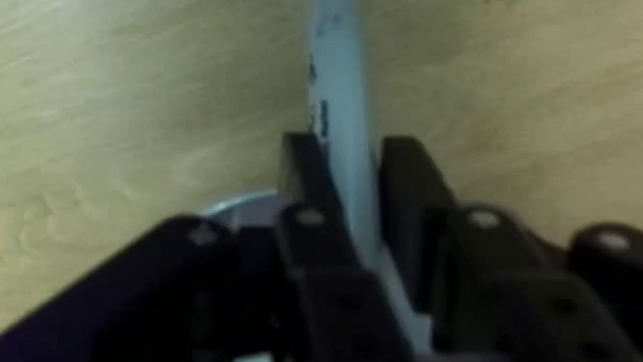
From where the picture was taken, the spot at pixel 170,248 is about 116 millimeters away.
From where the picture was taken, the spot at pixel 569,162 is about 436 millimeters away.
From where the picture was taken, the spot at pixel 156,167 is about 392 millimeters away.
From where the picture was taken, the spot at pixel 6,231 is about 383 millimeters away.
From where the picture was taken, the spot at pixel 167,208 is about 397 millimeters away.
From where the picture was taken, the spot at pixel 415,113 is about 414 millimeters away.
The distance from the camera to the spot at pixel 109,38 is 374 millimeters.
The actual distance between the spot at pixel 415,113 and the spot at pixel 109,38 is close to 164 millimeters.
